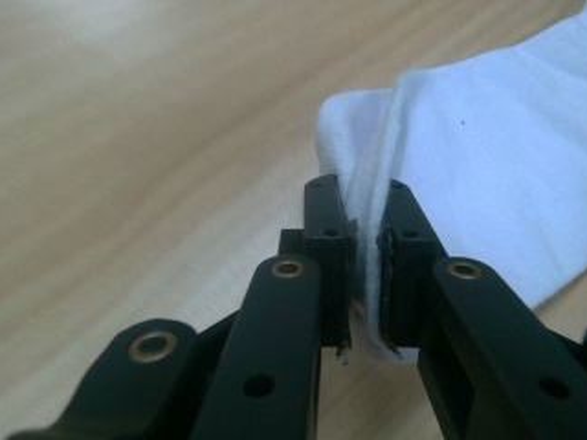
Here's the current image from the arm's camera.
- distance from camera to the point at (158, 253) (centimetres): 13.2
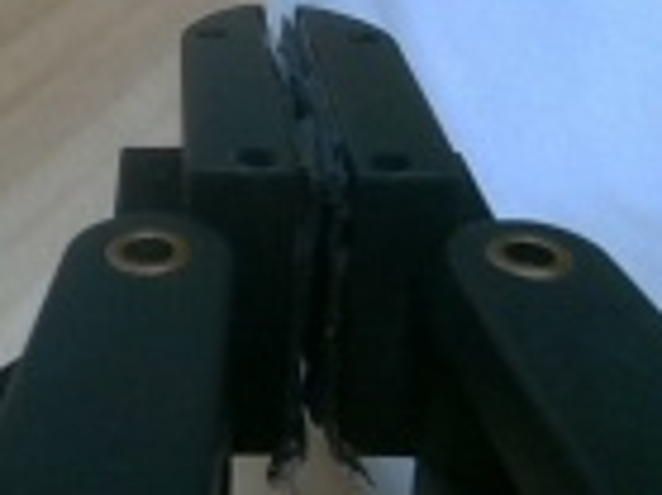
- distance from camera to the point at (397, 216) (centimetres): 8.3
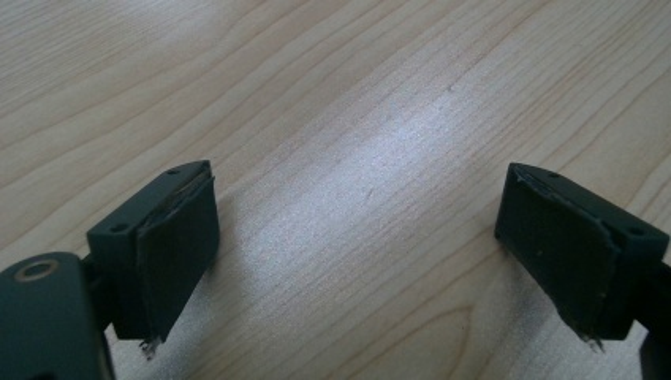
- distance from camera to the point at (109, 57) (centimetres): 12.5
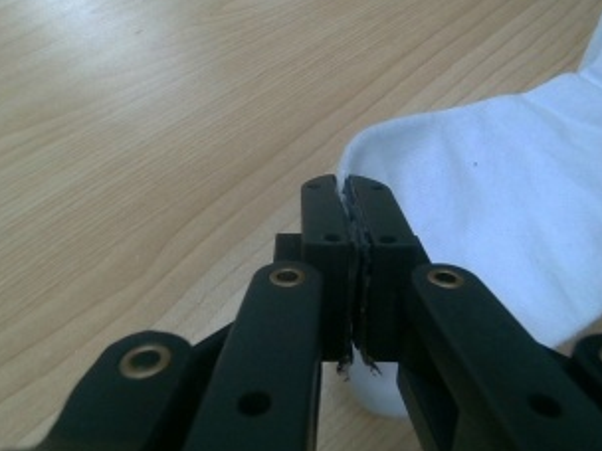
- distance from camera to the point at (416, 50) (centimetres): 21.8
